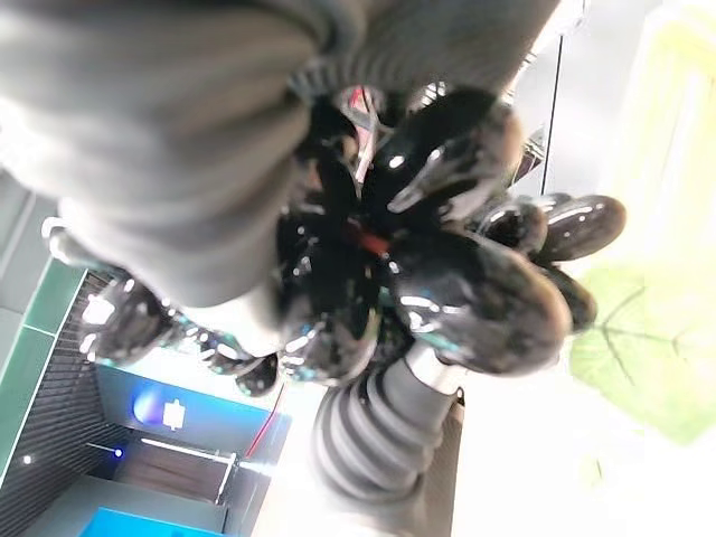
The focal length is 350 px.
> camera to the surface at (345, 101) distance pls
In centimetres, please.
About 9.9 centimeters.
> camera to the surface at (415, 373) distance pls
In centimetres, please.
About 13.4 centimeters.
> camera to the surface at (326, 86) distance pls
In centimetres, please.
About 6.5 centimeters.
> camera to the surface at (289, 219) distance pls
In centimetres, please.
About 8.8 centimeters.
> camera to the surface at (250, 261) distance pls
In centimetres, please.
About 6.9 centimeters.
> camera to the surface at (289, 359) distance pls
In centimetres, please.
About 8.3 centimeters.
